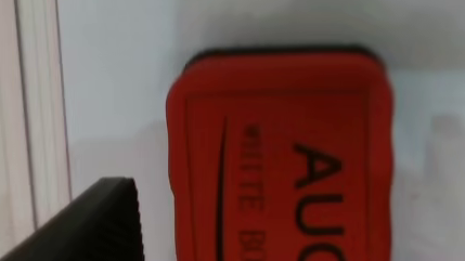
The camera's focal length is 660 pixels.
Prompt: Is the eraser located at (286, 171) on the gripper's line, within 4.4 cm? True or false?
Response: True.

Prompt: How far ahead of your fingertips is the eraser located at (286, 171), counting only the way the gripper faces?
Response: 2.9 cm.

